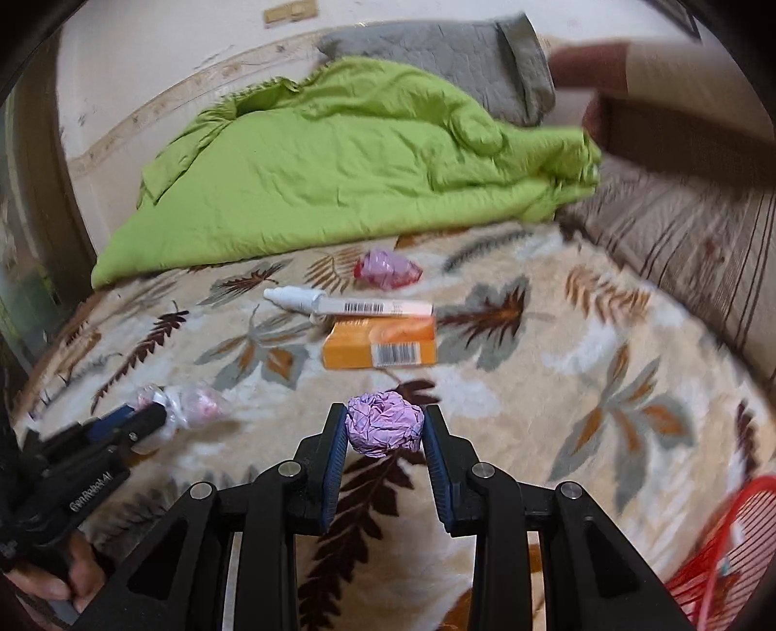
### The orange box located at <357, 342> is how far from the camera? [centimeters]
27

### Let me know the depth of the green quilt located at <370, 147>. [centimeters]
54

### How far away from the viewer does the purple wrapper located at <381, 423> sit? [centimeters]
12

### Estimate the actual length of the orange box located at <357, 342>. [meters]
0.10

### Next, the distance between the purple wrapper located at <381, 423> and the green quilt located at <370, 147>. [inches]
24

